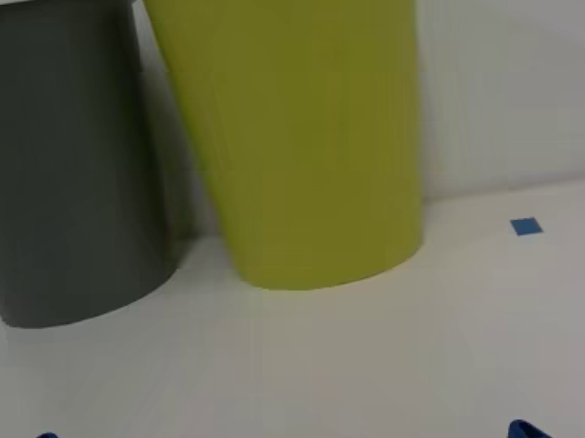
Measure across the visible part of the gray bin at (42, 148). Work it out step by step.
Physical size ≈ 23.0 cm
Edges: (13, 3), (65, 323)
Apparent size = √((65 − 13)² + (323 − 3)²) = 324 px
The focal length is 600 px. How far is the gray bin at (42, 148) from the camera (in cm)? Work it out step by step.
Depth = focal length × physical size / apparent size = 600 × 23.0 / 324 = 42.6 cm
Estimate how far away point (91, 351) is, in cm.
41.7
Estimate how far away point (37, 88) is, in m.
0.403
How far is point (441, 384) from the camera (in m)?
0.297
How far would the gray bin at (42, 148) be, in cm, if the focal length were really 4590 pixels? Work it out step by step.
Depth = focal length × physical size / apparent size = 4590 × 23.0 / 324 = 325.8 cm
